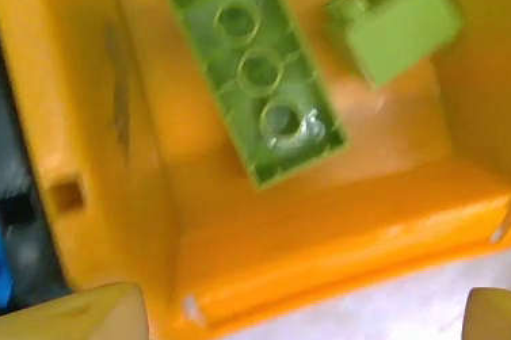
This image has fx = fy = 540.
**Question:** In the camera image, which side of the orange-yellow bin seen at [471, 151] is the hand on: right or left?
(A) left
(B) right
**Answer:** (A)

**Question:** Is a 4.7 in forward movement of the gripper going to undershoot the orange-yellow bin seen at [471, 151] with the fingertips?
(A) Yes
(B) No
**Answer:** (B)

